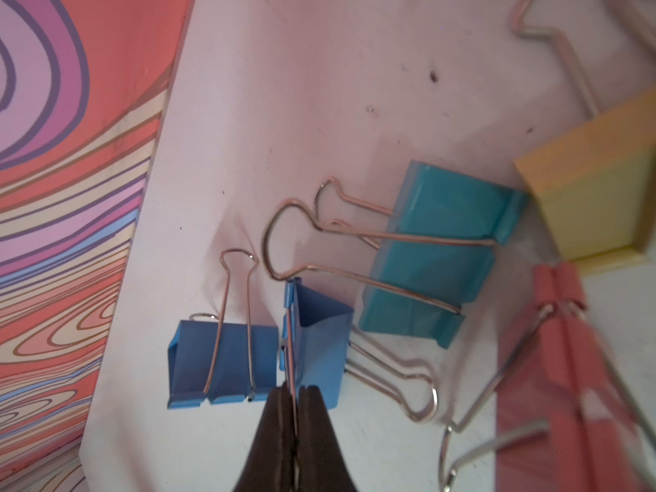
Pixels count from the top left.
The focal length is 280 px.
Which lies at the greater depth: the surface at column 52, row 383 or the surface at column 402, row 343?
The surface at column 52, row 383.
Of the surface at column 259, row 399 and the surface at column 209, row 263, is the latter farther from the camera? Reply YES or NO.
YES.
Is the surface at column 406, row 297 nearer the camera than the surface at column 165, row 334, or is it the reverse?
The surface at column 406, row 297.
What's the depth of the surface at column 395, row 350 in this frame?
About 118 mm.
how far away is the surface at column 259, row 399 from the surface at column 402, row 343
About 73 mm.
